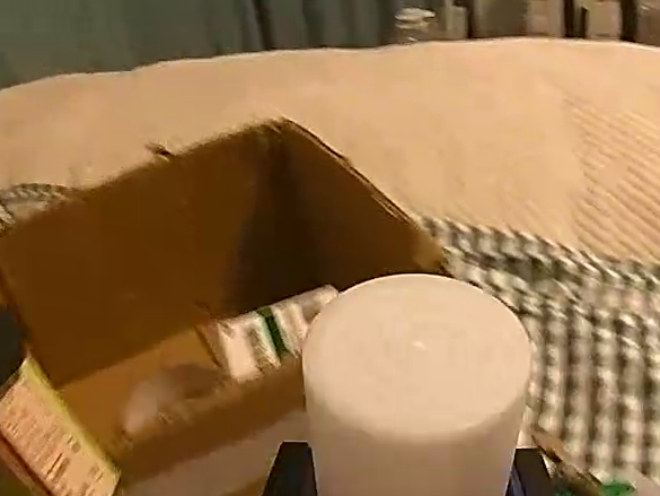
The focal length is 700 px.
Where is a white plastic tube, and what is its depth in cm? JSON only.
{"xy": [413, 365], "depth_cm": 9.6}
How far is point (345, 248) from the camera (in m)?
0.46
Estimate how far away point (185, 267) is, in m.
0.51
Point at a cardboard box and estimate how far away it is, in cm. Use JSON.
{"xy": [119, 284], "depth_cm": 48.9}
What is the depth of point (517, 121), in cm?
65.8
